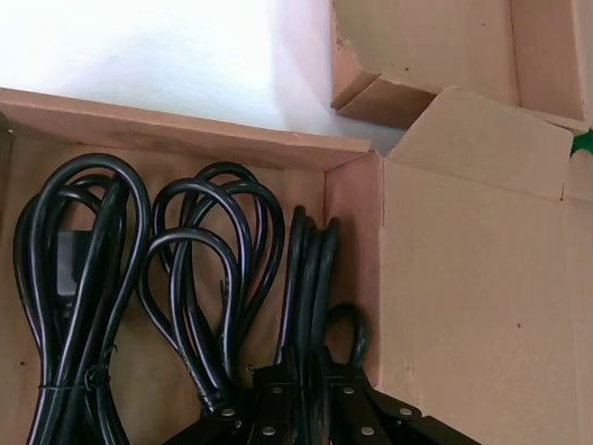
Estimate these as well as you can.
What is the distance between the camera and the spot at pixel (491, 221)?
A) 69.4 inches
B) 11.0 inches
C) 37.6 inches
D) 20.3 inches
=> B) 11.0 inches
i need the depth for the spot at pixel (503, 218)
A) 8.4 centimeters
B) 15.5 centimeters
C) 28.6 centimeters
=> C) 28.6 centimeters
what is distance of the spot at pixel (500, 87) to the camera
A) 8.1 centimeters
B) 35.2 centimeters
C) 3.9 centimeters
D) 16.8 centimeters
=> B) 35.2 centimeters
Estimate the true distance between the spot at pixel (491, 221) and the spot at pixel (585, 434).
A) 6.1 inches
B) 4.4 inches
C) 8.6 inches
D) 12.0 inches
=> A) 6.1 inches
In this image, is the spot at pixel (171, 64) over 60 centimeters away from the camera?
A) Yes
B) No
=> B) No
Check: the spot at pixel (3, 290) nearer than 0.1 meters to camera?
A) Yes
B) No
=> B) No
